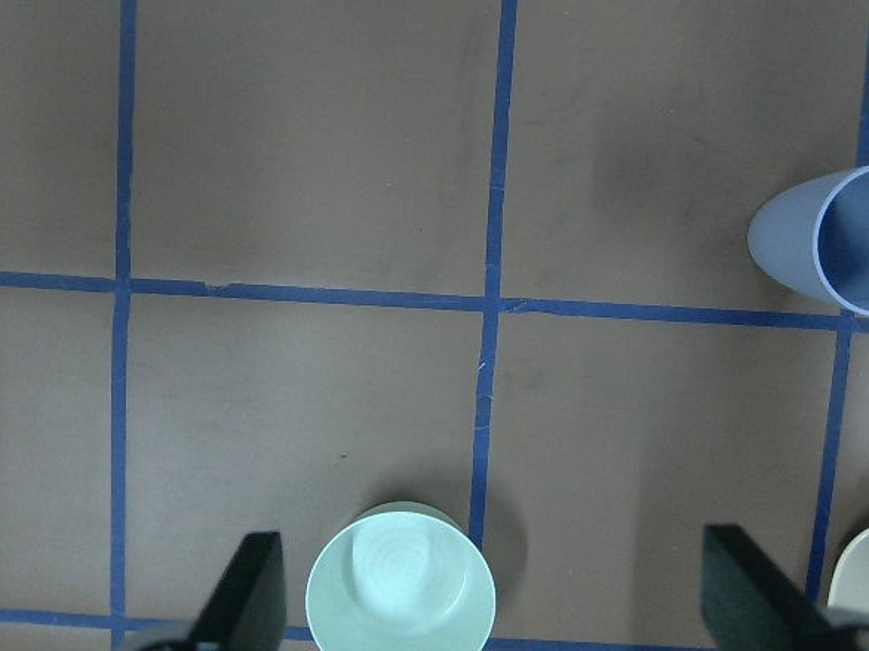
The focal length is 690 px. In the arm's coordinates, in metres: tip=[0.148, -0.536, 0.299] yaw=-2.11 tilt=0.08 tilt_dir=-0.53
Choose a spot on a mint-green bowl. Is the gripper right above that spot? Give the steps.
Mint-green bowl: pixel (401, 585)
Spot straight below the gripper: (457, 365)
Offset right in the picture ≈ -0.042 m
Offset up in the picture ≈ -0.151 m
Picture right, in the arm's axes = (cos(yaw), sin(yaw)) = (cos(-2.11), sin(-2.11)) = (-0.513, -0.858)
Picture up, in the arm's axes = (-sin(yaw), cos(yaw)) = (0.858, -0.513)
Move = offset right × picture right + offset up × picture up = -0.042 × (-0.513, -0.858) + (-0.151) × (0.858, -0.513) = (-0.108, 0.113) m
Goal = tip + move = (0.148, -0.536) + (-0.108, 0.113) = (0.040, -0.423) m
Distance to move = √((-0.108)² + 0.113²) = 0.156 m
Lined up (within 0.02 m)? 0.156 ≥ 0.02, so no
